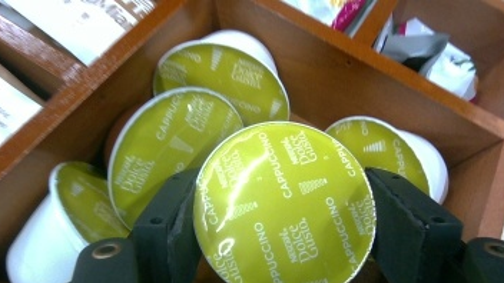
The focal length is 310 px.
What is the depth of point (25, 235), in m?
0.084
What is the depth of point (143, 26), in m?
0.103
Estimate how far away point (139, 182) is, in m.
0.090
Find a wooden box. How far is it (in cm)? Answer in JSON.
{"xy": [342, 80], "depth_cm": 12.1}
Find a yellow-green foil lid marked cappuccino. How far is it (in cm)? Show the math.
Location: (169, 136)
Endpoints: (110, 190), (217, 95)
Size in the image = √((217 - 110)² + (190 - 95)²) = 143 px
Physical size ≈ 4.5 cm
Depth = focal length · physical size / size in the image = 310 · 4.5 / 143 = 9.8 cm
